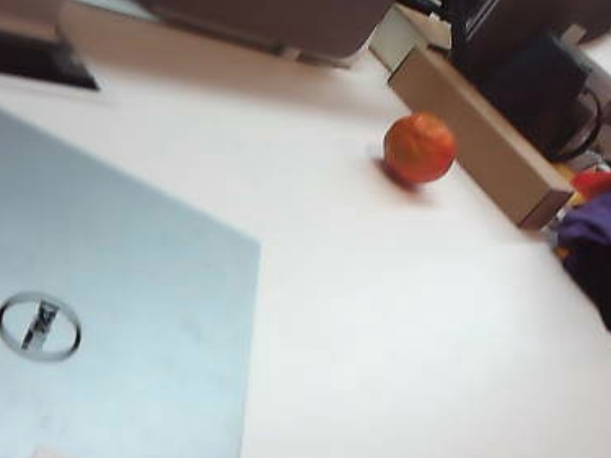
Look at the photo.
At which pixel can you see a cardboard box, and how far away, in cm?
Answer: x=484, y=137, 95.7 centimetres
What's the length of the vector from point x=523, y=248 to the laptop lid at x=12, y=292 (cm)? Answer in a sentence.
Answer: I get 65.1 centimetres.
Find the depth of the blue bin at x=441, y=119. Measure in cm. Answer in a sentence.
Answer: This image doesn't seem to have a blue bin in it.
